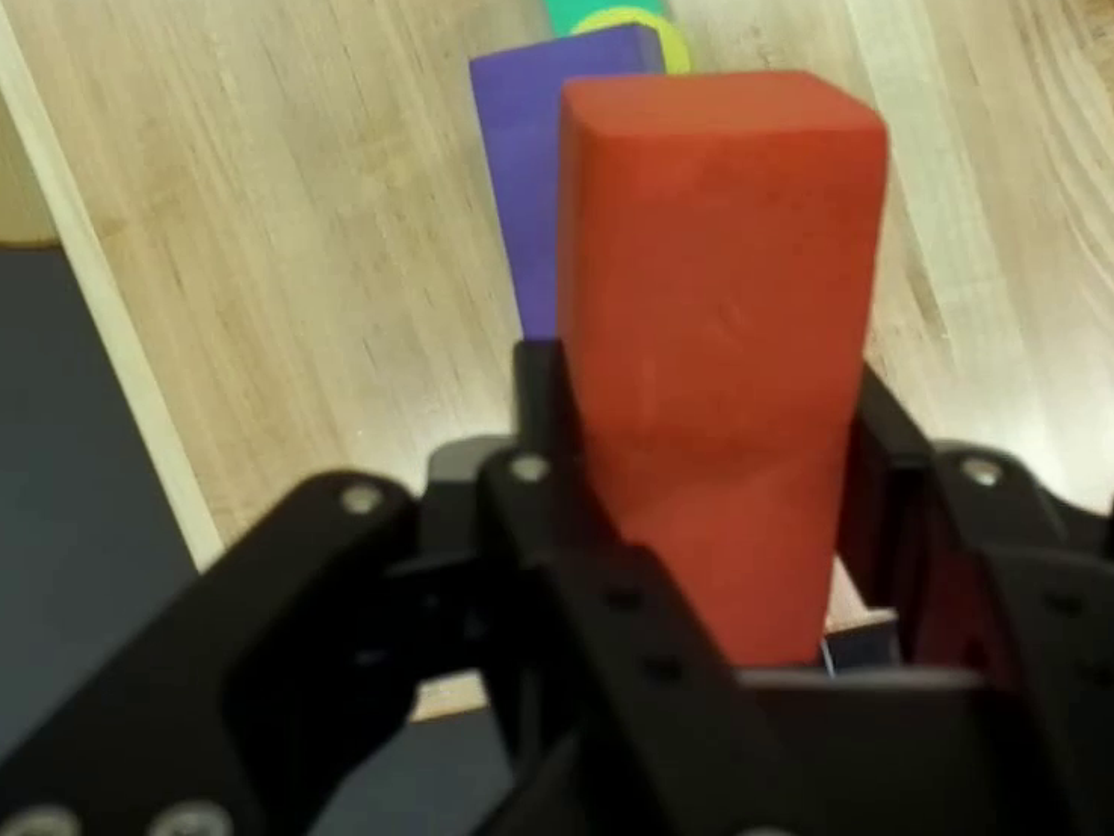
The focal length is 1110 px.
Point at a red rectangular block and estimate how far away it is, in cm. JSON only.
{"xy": [717, 262], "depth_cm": 13.1}
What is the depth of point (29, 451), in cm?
176.3
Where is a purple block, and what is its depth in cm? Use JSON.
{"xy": [511, 154], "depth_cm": 24.0}
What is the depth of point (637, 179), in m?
0.127
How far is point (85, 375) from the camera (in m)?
1.713
